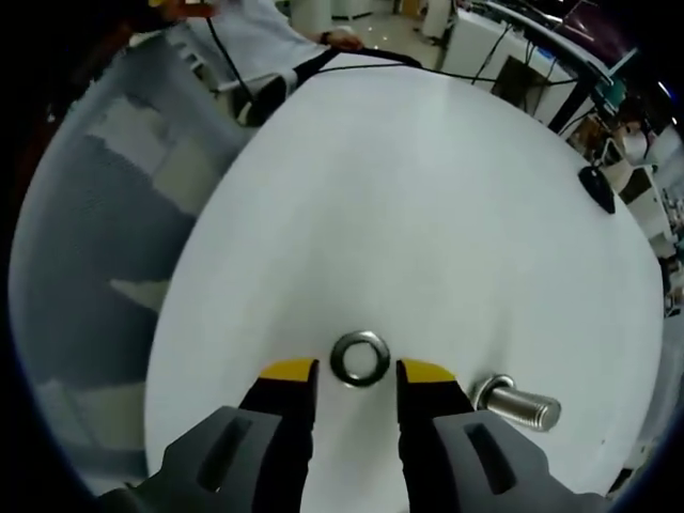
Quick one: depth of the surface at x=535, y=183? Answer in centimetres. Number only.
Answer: 17.0
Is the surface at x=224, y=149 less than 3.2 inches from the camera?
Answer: no
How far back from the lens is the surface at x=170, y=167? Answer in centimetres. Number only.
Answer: 15.1
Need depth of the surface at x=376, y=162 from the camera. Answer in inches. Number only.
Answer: 6.7
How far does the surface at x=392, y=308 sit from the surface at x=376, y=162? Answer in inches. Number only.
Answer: 4.4
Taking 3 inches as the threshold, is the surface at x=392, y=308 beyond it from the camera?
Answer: yes
